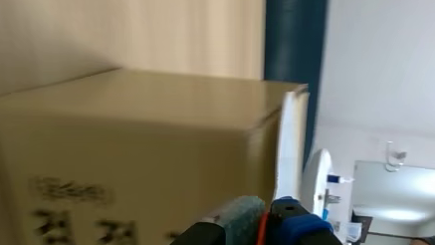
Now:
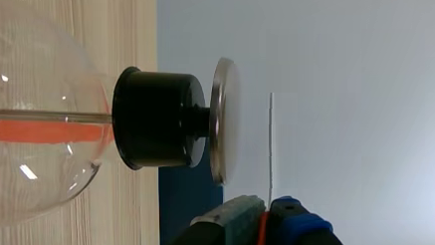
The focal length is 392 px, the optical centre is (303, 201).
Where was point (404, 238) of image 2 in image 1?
out of view
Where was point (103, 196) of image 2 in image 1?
out of view
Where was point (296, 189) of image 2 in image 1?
[389, 23]
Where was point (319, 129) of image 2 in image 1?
out of view
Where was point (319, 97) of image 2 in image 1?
out of view
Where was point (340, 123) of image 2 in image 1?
out of view
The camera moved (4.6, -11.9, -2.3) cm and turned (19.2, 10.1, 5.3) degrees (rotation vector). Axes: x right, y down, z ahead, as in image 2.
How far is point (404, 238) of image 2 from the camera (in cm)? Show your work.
Match in image 1: out of view, so can't triangulate
Depth by eye ≈ 228.3 cm
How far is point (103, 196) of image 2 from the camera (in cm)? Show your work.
Match in image 1: out of view, so can't triangulate
Depth by eye ≈ 37.0 cm
